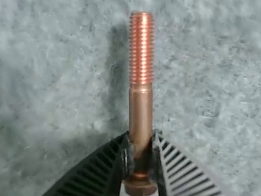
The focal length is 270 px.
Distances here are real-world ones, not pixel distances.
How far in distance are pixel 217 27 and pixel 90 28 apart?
5.7 centimetres

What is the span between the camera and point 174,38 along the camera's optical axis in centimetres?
12.5

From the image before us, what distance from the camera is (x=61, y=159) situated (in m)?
0.155

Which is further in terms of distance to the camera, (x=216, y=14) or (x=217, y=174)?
(x=217, y=174)

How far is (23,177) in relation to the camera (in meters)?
0.162

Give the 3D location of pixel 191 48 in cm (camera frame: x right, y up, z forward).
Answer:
(2.8, 2.3, 12.5)

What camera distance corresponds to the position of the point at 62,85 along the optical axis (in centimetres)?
13.9

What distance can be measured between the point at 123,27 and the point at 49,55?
3.8cm

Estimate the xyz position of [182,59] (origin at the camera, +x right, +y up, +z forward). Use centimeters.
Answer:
(2.4, 1.8, 12.7)

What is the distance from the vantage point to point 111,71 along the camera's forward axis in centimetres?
13.3

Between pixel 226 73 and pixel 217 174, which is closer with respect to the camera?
pixel 226 73

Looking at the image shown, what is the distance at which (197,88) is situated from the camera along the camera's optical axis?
0.432 feet

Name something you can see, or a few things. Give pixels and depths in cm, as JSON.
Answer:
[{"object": "copper bolt", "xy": [141, 89], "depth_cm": 11.6}]

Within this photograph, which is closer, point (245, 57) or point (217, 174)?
point (245, 57)

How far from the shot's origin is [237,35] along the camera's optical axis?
12.1 centimetres

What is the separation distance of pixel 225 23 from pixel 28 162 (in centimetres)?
12.6

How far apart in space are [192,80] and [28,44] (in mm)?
79

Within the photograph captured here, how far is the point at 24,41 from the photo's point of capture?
133mm
